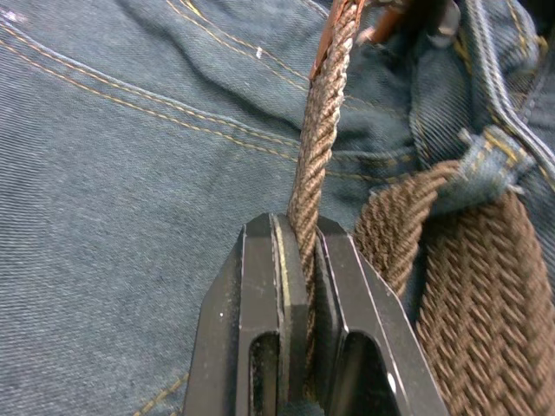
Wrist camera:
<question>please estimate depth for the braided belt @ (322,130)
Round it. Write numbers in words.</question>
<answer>eight centimetres</answer>
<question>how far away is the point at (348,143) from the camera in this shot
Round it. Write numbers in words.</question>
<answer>thirteen centimetres</answer>
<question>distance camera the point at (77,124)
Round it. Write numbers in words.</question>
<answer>twelve centimetres</answer>
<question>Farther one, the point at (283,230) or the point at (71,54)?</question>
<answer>the point at (71,54)</answer>
